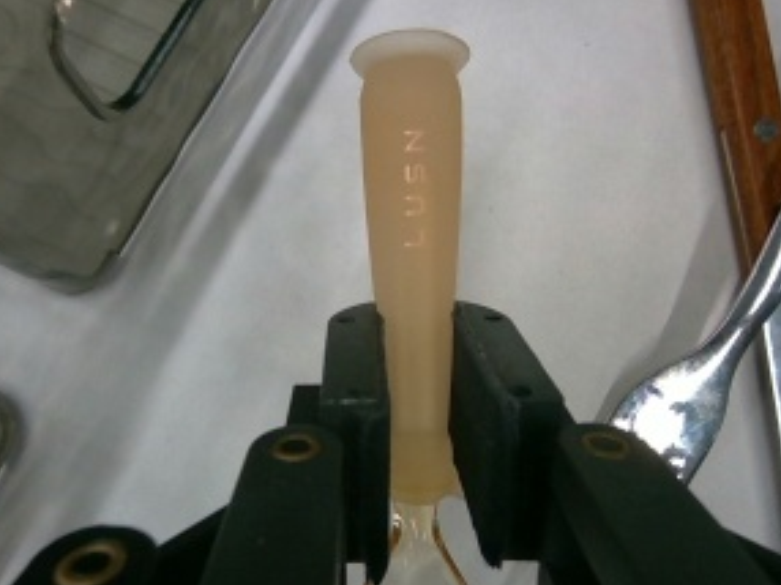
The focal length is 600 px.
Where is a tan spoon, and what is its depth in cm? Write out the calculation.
Pixel: (408, 61)
Opposite edges: (395, 498), (410, 30)
Size in pixels = √((410 − 395)² + (498 − 30)²) = 468 px
Physical size ≈ 7.1 cm
Depth = focal length × physical size ÷ size in pixels = 600 × 7.1 ÷ 468 = 9.1 cm
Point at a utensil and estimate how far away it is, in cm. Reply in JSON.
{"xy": [670, 411], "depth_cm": 13.9}
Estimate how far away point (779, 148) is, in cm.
14.3
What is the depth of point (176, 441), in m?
0.139
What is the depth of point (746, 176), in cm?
14.3
